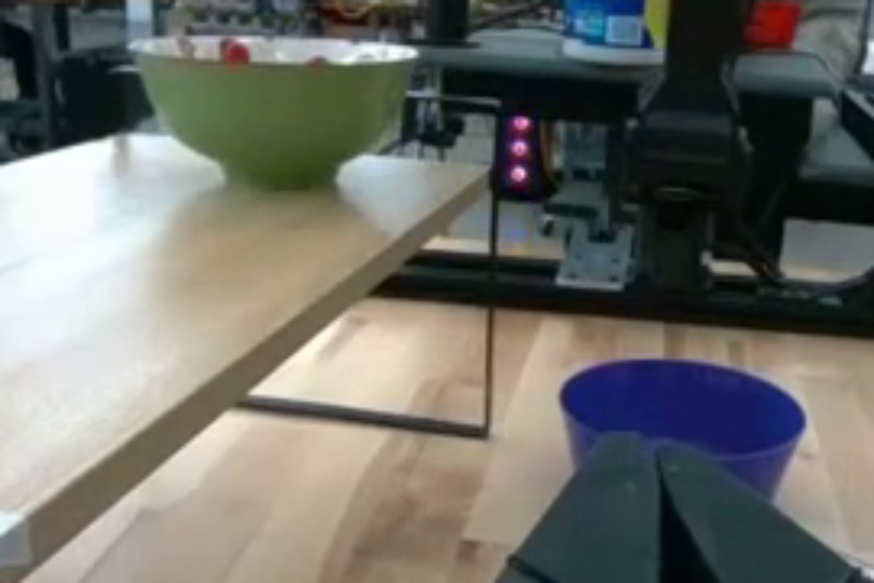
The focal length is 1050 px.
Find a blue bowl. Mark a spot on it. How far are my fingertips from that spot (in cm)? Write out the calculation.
Where the fingertips would meet: pixel (667, 492), depth: about 11.0 cm
Blue bowl: pixel (700, 406), depth: about 56.2 cm
Ahead = object depth - fingertip depth = 56.2 - 11.0 = 45.2 cm
Right of the fingertips: about 6.0 cm
Down from the fingertips: about 3.3 cm
Total distance = sqrt(ahead^2 + right^2 + down^2) = sqrt(45.2^2 + 6.0^2 + 3.3^2) = 45.7 cm
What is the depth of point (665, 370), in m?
0.563
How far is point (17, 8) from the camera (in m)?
3.558
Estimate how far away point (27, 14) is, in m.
3.642
